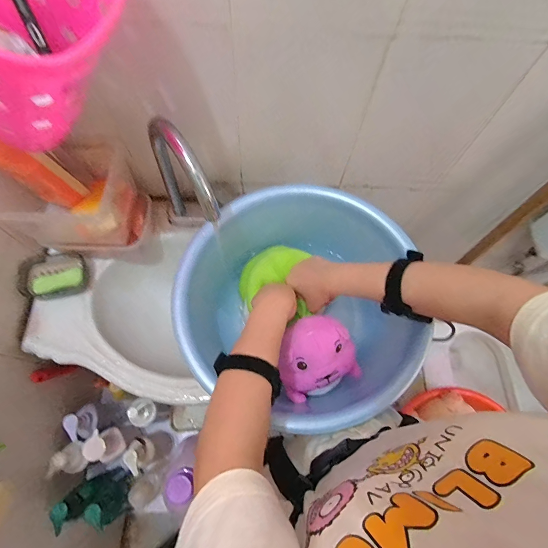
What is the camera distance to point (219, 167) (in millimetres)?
641

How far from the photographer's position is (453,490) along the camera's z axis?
213 millimetres

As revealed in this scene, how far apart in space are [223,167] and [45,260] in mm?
406

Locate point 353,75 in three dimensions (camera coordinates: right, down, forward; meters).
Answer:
(0.112, -0.277, 0.467)

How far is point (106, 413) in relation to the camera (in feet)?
2.846

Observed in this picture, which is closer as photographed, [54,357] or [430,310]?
[430,310]

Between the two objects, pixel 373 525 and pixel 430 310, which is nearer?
pixel 373 525

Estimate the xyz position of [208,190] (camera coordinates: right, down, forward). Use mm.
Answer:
(-89, -115, 457)

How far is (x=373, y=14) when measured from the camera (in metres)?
0.397

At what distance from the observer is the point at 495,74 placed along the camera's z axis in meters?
0.519

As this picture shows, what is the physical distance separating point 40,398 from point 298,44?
2.719 ft

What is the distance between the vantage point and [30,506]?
0.666 metres

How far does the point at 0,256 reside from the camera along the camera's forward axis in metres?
0.573

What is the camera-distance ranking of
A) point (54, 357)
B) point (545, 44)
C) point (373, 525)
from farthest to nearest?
1. point (54, 357)
2. point (545, 44)
3. point (373, 525)

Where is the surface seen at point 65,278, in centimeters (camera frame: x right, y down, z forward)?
(-40.4, 0.8, 64.9)

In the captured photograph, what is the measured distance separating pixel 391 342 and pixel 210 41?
51.9 centimetres

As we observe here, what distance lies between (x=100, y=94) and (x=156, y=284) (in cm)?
38.8

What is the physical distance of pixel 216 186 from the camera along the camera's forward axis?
2.253 feet

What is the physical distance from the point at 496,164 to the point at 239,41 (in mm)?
615

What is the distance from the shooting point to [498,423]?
24.8 cm

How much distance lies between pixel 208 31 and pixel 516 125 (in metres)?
0.572

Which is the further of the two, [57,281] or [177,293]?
[57,281]

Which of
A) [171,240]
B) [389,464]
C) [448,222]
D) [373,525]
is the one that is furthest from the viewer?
[448,222]
